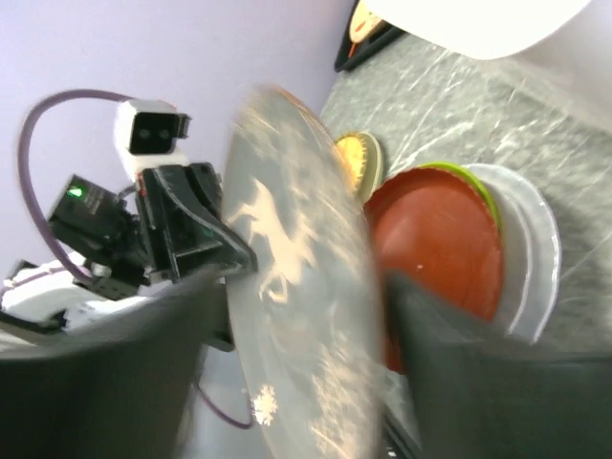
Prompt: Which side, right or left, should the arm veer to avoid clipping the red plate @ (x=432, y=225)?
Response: Left.

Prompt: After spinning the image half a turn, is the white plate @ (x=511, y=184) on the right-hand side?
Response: No.

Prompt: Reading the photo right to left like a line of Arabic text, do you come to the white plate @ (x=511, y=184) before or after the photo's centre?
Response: Before.

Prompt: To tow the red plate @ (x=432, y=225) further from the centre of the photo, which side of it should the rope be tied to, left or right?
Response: Right.

